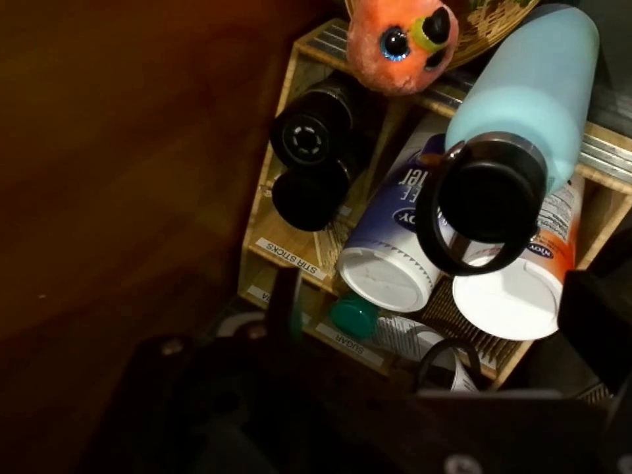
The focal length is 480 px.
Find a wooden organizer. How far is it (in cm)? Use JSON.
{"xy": [279, 245], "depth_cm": 53.7}
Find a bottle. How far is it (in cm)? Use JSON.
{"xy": [513, 140], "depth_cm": 23.1}
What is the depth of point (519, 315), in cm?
34.3
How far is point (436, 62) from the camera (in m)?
0.341
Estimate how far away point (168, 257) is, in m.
0.397
